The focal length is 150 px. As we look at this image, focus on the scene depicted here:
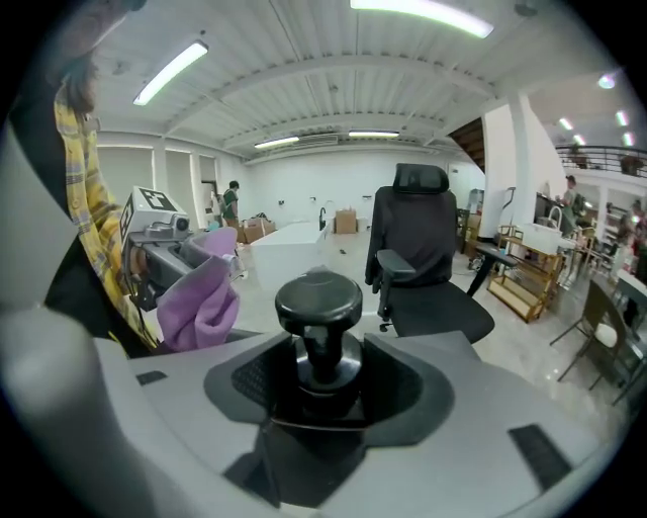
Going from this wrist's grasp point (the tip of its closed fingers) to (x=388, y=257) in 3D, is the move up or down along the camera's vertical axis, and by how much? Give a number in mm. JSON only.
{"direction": "up", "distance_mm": 61}

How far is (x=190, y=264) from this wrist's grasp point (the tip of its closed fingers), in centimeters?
15.8

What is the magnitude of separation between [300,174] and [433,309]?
5.208 meters

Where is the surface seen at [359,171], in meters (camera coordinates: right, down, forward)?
(1.014, -2.765, 4.350)

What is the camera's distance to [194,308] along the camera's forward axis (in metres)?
0.118

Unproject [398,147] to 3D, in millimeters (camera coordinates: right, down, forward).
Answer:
(2075, -3255, 3594)

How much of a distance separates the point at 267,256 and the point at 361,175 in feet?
13.916

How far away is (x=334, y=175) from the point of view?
4513mm

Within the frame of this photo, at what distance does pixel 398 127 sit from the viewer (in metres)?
2.724

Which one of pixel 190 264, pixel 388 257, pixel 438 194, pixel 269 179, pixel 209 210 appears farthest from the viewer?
pixel 269 179

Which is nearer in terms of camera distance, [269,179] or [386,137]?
[386,137]

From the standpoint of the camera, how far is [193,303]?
116 millimetres

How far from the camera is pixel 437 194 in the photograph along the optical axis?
760 millimetres

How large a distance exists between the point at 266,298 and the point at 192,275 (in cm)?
180.0

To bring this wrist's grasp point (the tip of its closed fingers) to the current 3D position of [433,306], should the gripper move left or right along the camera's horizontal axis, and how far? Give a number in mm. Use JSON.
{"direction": "right", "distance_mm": 536}

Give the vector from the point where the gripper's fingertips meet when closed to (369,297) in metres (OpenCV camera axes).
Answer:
(0.445, 0.342, 1.413)

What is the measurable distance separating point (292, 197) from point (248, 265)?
3.121 metres

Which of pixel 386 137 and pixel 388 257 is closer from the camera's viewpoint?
pixel 388 257

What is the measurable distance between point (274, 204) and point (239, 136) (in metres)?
2.495

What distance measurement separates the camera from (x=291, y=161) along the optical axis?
14.717ft

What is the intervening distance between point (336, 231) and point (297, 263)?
3305mm

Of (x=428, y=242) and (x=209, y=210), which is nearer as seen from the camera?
(x=428, y=242)

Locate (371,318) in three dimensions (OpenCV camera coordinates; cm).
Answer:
(38.3, 50.4, 124.2)

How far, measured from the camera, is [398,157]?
395.3 centimetres

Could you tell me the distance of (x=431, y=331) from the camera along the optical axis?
517mm

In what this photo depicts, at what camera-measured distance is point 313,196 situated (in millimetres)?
4848

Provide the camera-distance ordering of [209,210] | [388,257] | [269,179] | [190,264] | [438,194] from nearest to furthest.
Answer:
[190,264], [388,257], [438,194], [209,210], [269,179]
